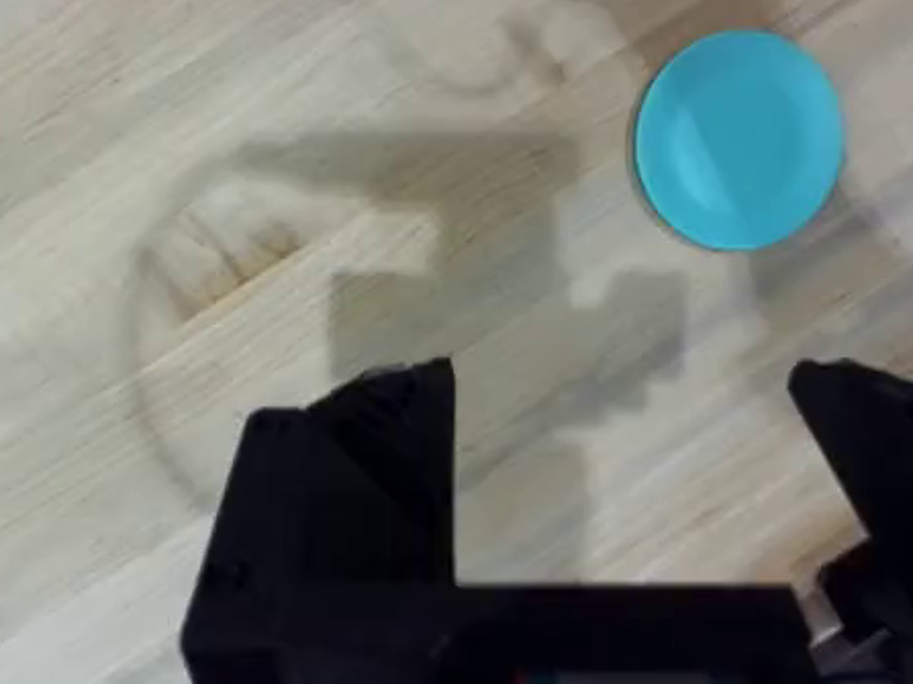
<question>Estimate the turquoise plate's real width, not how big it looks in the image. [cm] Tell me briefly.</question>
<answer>11.7cm wide.</answer>
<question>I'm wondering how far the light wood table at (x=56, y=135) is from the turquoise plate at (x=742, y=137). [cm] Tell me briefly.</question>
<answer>My estimate is 35.2cm.</answer>
